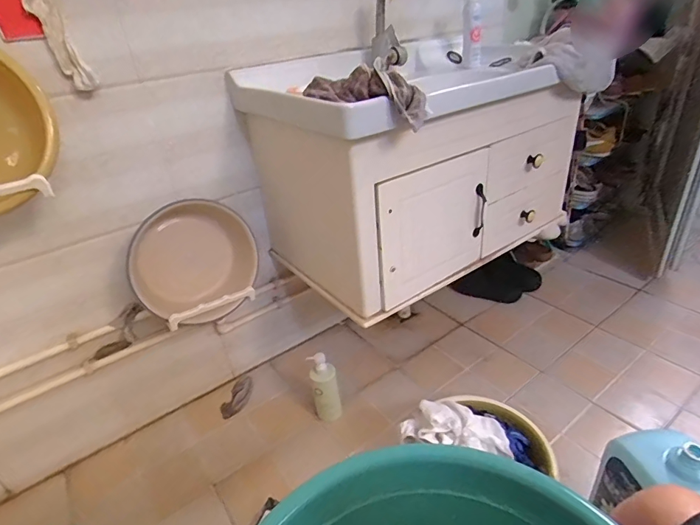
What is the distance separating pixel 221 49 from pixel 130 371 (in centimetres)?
87.7

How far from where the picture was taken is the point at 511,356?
1.380 meters

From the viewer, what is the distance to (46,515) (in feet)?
3.406

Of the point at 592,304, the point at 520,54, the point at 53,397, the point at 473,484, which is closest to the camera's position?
the point at 473,484

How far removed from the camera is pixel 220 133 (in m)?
1.054

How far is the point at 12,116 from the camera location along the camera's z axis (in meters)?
0.806

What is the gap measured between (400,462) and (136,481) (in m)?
0.868

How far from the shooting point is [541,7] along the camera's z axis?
1.452 metres

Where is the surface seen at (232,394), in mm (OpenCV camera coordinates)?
(-364, 411, 1320)

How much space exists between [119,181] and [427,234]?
0.709 m

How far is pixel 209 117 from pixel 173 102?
89 mm

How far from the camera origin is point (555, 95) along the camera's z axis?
105.9 centimetres

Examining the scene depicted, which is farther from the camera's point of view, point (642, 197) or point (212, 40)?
point (642, 197)

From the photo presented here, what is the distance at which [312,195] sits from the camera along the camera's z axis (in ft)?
3.497

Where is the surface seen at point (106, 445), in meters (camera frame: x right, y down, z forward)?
(-0.666, 0.502, 1.164)

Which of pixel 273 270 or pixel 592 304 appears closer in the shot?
pixel 273 270

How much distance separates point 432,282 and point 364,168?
0.374m

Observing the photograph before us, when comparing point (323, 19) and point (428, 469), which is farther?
point (323, 19)

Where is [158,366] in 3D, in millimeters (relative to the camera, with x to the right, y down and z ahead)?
(-550, 299, 1220)

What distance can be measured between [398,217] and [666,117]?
1713 millimetres

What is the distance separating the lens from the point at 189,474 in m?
1.070

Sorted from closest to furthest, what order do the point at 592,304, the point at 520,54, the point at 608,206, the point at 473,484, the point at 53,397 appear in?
the point at 473,484 < the point at 53,397 < the point at 520,54 < the point at 592,304 < the point at 608,206

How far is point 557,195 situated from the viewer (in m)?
1.335
